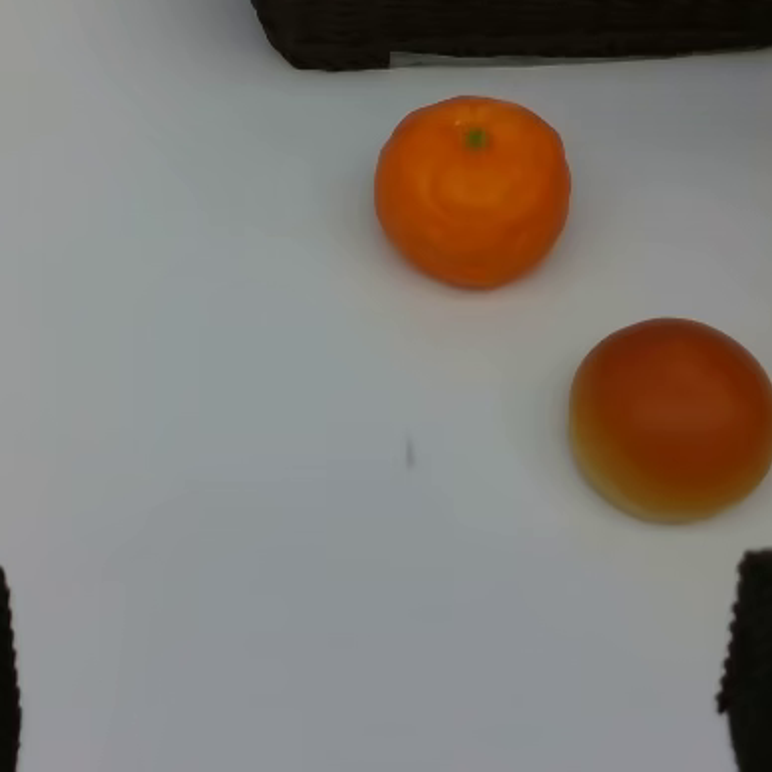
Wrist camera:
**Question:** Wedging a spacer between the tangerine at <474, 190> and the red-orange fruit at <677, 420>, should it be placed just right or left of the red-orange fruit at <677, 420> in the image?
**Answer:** Left.

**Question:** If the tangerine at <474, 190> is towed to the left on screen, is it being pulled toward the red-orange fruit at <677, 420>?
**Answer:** No.

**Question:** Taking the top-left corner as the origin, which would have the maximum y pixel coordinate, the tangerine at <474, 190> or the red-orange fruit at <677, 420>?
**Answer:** The red-orange fruit.

